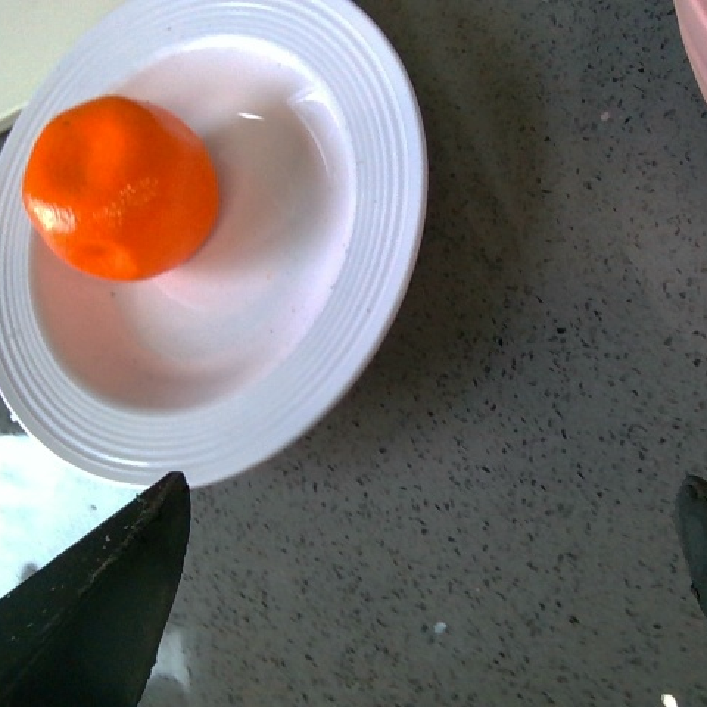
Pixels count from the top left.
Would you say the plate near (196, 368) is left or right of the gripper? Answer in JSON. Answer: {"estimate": "left"}
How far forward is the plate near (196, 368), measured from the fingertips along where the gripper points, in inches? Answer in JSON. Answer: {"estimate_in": 5.5}
